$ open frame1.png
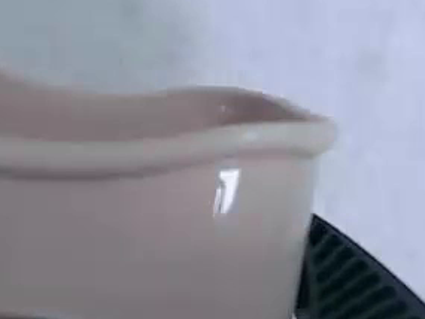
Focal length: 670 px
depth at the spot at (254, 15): 18.0cm
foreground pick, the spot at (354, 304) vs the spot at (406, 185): The spot at (354, 304)
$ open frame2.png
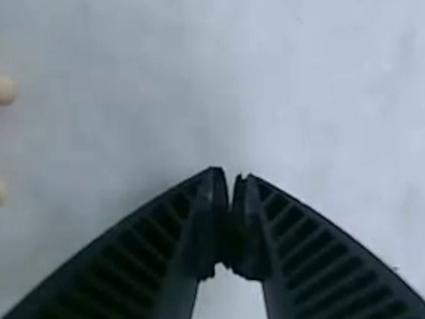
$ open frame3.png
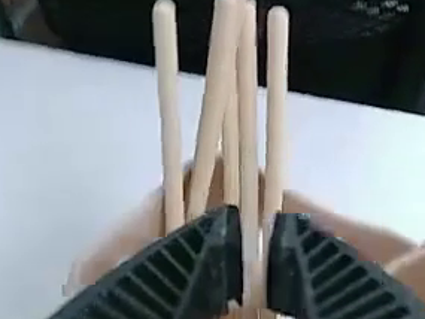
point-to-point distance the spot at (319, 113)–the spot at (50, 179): 17.7cm
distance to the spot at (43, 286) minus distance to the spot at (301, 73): -39.0cm
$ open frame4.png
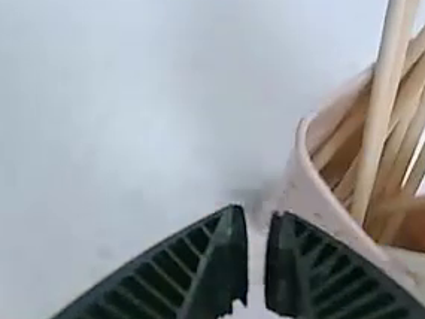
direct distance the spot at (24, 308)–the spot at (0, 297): 1.3cm
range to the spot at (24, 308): 34.7cm
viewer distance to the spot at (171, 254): 11.9cm
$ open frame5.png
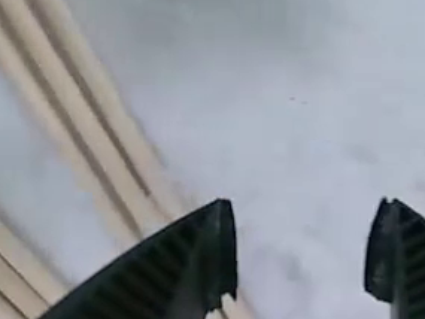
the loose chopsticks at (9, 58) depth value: 17.0cm
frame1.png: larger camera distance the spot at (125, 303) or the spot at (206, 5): The spot at (206, 5)
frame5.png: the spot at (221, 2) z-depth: 17.1cm
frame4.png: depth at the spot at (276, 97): 39.6cm
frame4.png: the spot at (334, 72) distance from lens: 40.5cm
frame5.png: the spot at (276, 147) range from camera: 17.6cm
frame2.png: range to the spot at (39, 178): 13.5cm
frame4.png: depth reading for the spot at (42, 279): 35.2cm
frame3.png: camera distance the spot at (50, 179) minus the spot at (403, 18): -27.8cm
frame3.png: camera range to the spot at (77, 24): 80.0cm
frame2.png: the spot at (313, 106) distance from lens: 13.6cm
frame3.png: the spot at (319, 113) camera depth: 44.9cm
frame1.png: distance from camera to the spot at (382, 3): 17.7cm
